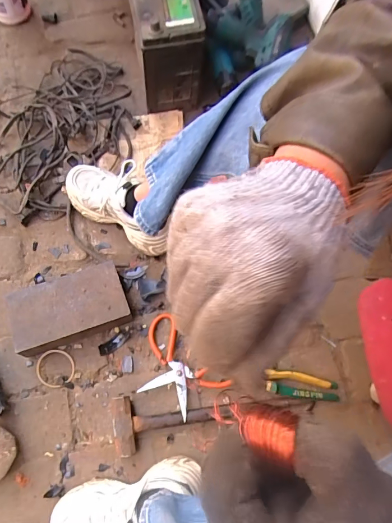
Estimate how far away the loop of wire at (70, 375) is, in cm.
70.2
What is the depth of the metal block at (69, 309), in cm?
70.3
